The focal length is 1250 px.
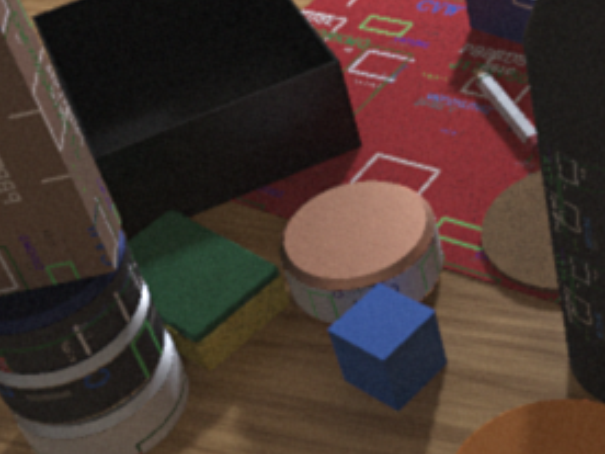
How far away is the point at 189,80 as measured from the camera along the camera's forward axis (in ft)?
2.88

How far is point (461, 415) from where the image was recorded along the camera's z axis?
59.8 cm

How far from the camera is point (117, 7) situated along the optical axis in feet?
2.89

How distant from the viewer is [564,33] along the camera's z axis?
0.46 m

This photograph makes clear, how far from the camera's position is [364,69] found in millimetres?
842
